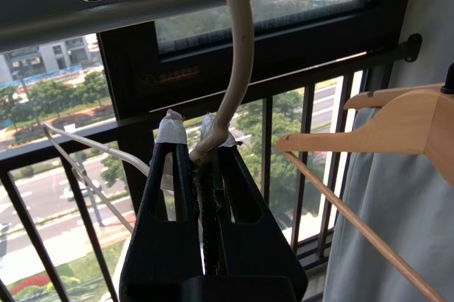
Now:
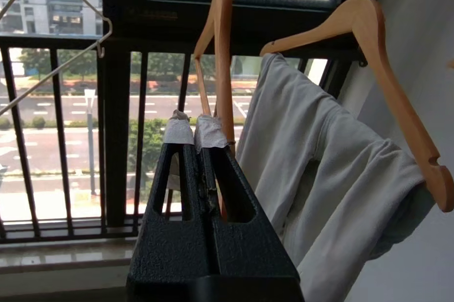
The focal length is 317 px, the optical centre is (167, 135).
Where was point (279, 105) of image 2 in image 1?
[416, 184]
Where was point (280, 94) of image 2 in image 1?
[413, 168]
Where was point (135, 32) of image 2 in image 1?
[157, 103]
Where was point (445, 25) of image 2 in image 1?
out of view
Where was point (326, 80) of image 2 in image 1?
[368, 87]
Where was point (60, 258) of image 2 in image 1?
out of view
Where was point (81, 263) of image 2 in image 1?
out of view
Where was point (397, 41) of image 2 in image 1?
[451, 27]
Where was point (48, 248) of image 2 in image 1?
out of view
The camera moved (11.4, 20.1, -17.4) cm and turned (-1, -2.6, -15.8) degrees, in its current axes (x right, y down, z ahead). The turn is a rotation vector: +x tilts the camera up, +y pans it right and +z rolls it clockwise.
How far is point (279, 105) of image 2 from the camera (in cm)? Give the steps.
Same point in image 1: (416, 184)
Lens distortion: small
With the camera's turn undone = (416, 184) rotated by (1, 2.6, 15.8) degrees = (416, 250)
Shift in y = 250 - 105 = 145 px
Pixels from centre = 250 - 135 = 115 px
Depth = (focal length * move down - pixels from centre * move ahead) / shift = (317 * 20.1 - 115 * (-17.4)) / 145 = (6371.7 - (-2001)) / 145 = 8372.7 / 145 = 57.7 cm
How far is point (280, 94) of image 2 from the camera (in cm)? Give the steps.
Same point in image 1: (413, 168)
Lens distortion: small
With the camera's turn undone = (413, 168) rotated by (1, 2.6, 15.8) degrees = (417, 233)
Shift in y = 233 - 94 = 139 px
Pixels from centre = 233 - 135 = 98 px
Depth = (focal length * move down - pixels from centre * move ahead) / shift = (317 * 20.1 - 98 * (-17.4)) / 139 = (6371.7 - (-1705.2)) / 139 = 8076.9 / 139 = 58.1 cm
